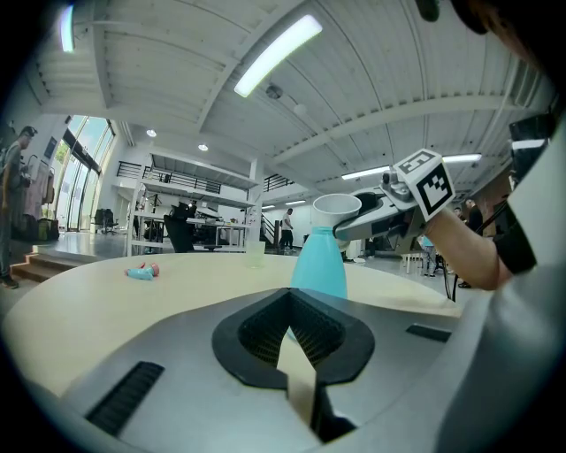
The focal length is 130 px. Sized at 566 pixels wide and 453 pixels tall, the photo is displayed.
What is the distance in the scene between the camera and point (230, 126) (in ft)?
6.994

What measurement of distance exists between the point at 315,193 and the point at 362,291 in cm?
500.4

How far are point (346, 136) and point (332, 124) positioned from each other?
1.451 feet

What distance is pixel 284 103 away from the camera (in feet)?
5.356

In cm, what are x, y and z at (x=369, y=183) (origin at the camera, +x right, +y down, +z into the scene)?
(295.7, -145.4, 412.0)

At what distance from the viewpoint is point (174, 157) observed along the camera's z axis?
145.5cm

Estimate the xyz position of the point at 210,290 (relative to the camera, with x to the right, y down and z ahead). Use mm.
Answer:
(-156, 139, 244)

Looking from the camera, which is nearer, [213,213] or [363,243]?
[213,213]

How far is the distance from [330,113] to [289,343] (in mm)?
2646

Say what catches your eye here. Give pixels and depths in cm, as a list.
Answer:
- cup (337, 206): 23.8 cm
- container (318, 262): 14.9 cm

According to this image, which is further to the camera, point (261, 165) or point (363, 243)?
point (363, 243)

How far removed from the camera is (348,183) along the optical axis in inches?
171.12

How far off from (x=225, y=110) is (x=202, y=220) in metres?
1.894

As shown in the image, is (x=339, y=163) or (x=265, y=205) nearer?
(x=339, y=163)

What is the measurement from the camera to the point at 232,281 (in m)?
0.314

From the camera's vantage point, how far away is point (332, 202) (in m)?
0.238

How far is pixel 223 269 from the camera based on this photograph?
41.8 cm

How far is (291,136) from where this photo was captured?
7.990 feet
